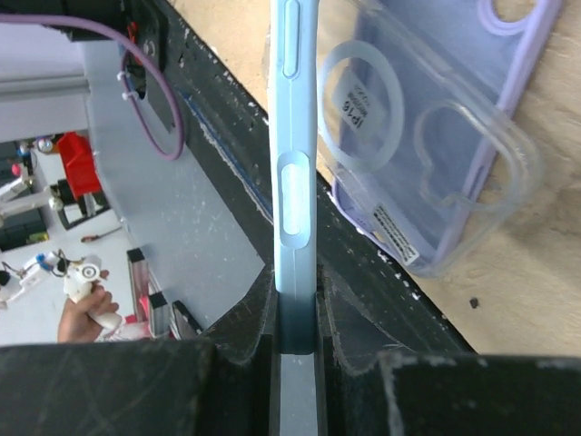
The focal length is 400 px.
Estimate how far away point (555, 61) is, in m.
0.126
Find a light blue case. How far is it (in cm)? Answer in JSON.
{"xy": [296, 95], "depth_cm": 10.0}
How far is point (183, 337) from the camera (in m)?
0.600
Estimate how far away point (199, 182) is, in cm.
39.9
